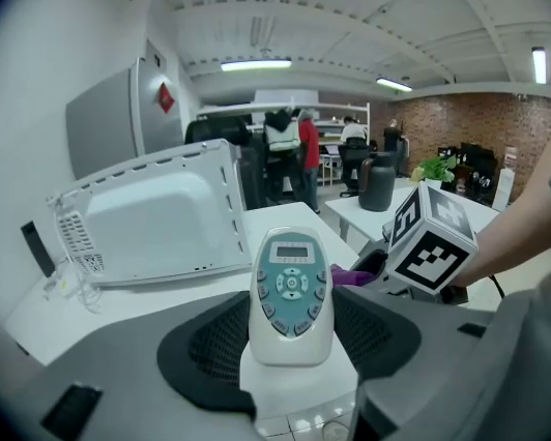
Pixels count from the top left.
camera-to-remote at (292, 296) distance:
8.9 centimetres
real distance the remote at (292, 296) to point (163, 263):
29.5 centimetres
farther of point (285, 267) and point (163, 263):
Point (163, 263)
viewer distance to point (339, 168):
338.9 centimetres
